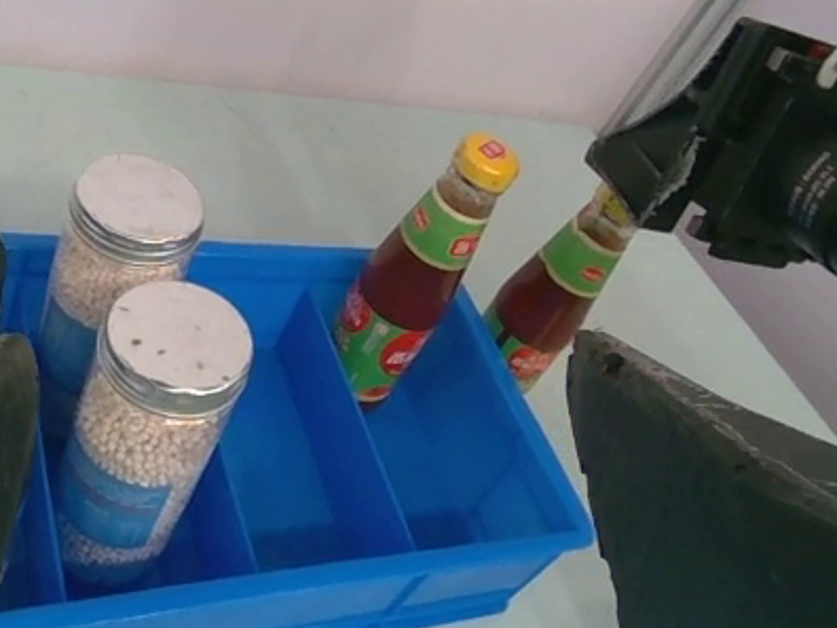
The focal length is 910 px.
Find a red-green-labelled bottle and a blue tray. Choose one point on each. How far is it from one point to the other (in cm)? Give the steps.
Red-green-labelled bottle: pixel (540, 307), depth: about 52.4 cm
Blue tray: pixel (370, 525), depth: about 45.9 cm
Gap across the image: about 14.7 cm
Depth gap = 52.4 - 45.9 = 6.5 cm
Total distance = sqrt(gap across the image^2 + depth gap^2) = sqrt(14.7^2 + 6.5^2) = 16.1 cm
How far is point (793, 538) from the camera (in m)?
0.082
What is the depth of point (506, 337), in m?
0.542
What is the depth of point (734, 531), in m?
0.093
